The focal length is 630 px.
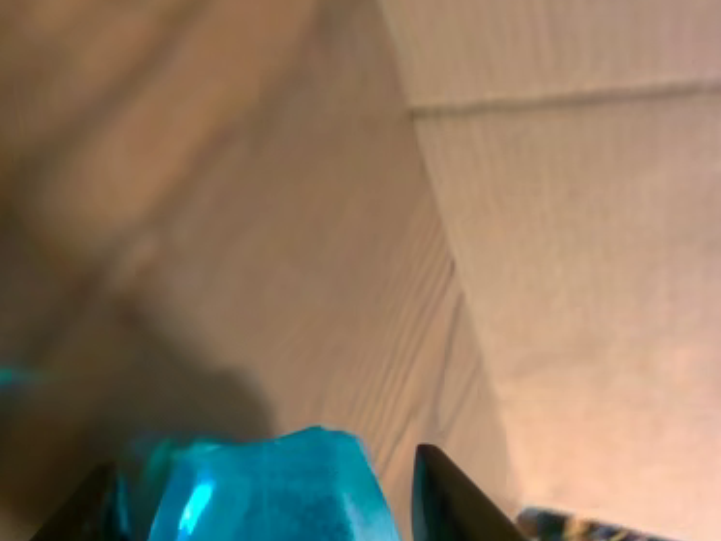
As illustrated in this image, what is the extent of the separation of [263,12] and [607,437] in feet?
1.292

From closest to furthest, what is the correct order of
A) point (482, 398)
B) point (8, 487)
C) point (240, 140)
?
1. point (8, 487)
2. point (240, 140)
3. point (482, 398)

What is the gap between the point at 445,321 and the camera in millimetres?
368

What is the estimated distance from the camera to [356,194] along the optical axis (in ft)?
0.847

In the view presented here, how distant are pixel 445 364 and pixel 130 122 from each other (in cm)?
26.4

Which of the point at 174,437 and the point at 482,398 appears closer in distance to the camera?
the point at 174,437

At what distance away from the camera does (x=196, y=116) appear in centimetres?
16.6

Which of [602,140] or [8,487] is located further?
[602,140]

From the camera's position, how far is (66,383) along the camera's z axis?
0.130 m

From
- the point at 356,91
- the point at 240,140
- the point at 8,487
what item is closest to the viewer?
the point at 8,487

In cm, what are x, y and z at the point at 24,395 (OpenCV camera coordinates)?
(-6.9, 2.6, 12.0)

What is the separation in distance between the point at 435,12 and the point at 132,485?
0.218 metres

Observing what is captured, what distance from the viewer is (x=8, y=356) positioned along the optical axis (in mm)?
116

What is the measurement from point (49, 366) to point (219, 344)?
0.060m

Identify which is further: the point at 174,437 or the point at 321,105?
the point at 321,105

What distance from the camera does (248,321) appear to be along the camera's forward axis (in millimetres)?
192

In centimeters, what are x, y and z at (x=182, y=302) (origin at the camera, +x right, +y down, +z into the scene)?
(-4.8, 0.9, 16.4)

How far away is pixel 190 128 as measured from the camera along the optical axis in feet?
0.538

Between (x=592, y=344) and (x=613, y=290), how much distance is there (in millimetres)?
51

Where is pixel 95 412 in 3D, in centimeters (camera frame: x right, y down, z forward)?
(-6.1, 3.3, 13.7)

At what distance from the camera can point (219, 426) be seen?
0.592 feet

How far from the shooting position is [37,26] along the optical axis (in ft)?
0.393

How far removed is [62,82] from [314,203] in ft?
0.368
